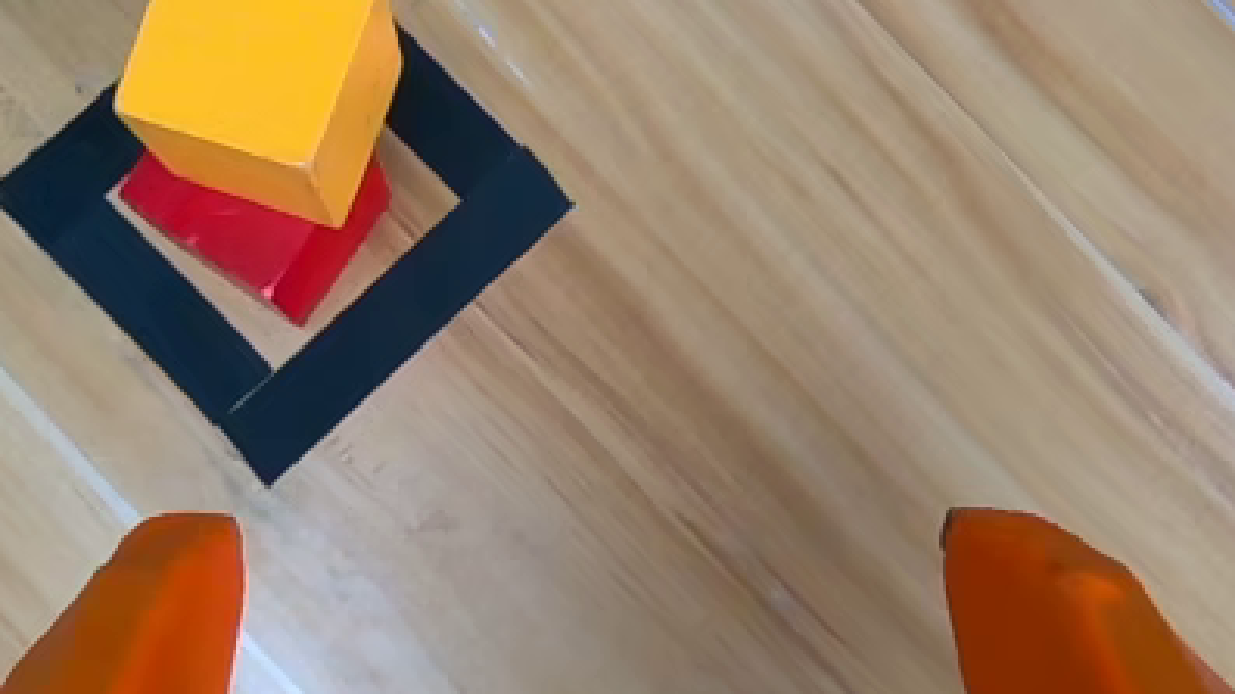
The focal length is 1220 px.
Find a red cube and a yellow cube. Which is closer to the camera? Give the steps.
Red cube: pixel (262, 228), depth ~ 26.0 cm
Yellow cube: pixel (259, 63), depth ~ 22.1 cm
Depths: 22.1 < 26.0
Answer: yellow cube
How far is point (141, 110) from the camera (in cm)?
22.1
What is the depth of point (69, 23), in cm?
30.3
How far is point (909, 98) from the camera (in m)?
0.30
